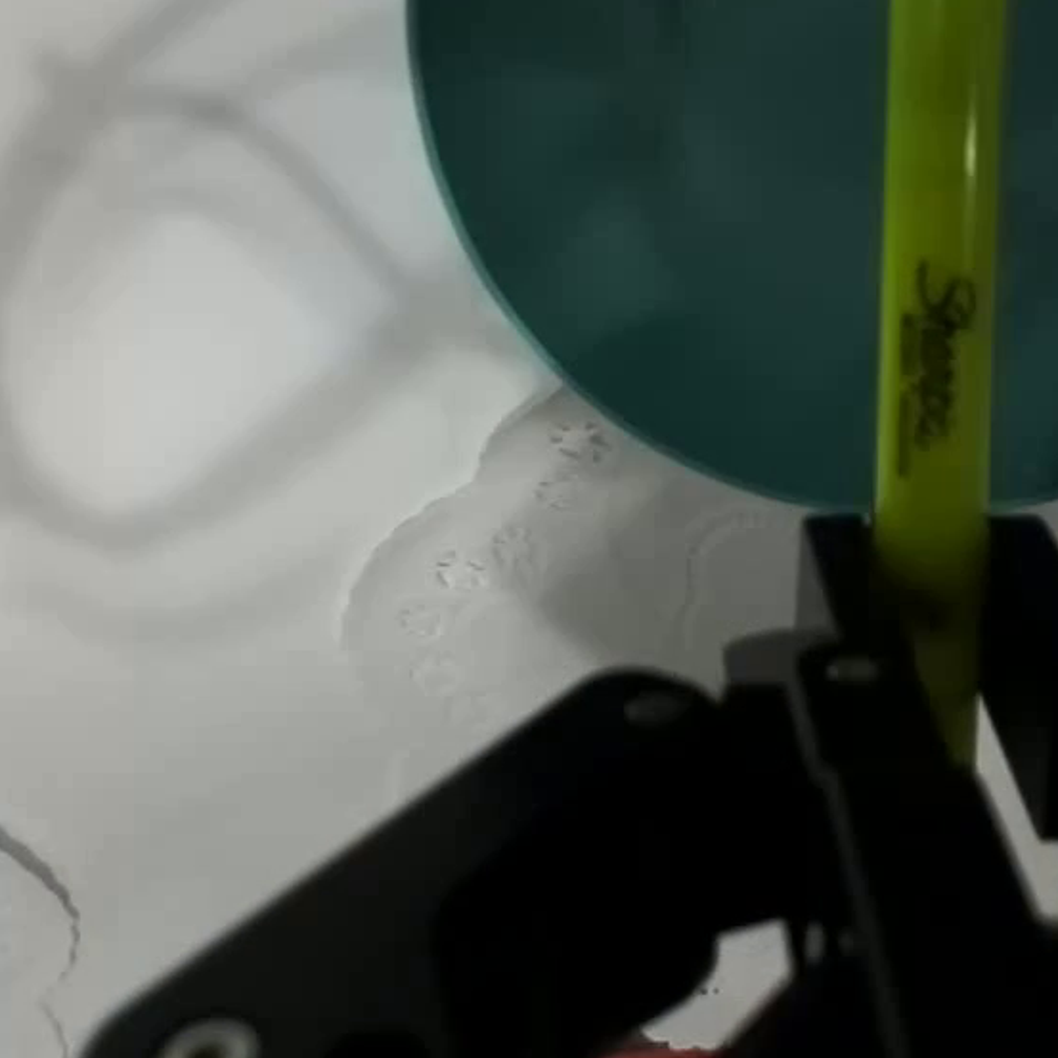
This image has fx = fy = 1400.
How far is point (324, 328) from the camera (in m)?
0.308
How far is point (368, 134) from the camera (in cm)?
28.6
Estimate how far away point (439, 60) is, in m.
0.223
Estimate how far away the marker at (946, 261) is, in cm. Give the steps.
Actual size ≈ 1.2 cm
Edges: (880, 259), (995, 264)
Size in the image = sqrt((995 - 880)^2 + (264 - 259)^2) = 115 px
Depth = focal length * actual size / size in the image = 1400 * 1.2 / 115 = 14.6 cm
